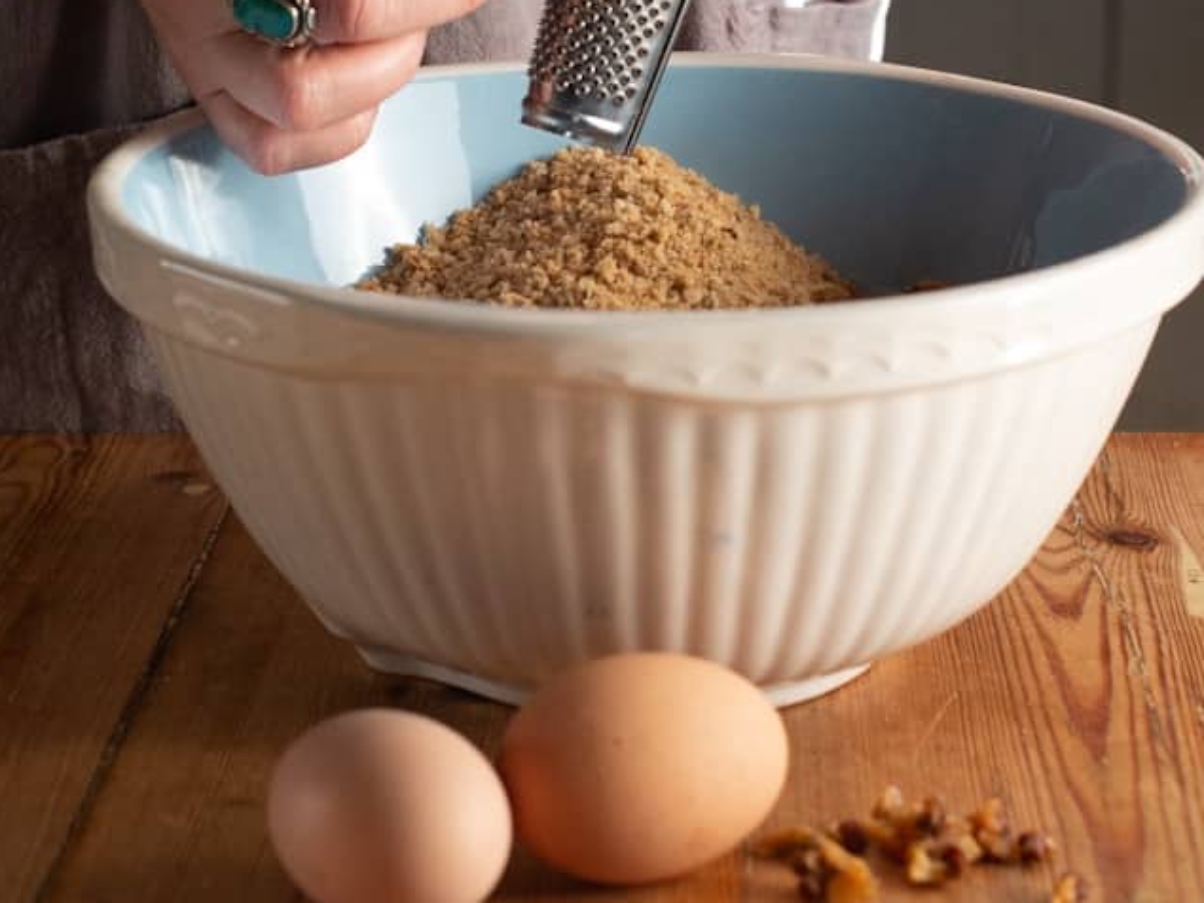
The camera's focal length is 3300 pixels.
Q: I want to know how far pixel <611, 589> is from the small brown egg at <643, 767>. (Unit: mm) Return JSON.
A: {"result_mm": 61}
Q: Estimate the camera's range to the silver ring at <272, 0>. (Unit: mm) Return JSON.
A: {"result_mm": 803}
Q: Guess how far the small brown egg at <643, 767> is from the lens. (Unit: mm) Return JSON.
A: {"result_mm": 711}
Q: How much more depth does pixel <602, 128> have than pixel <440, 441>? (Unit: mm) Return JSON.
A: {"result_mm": 141}
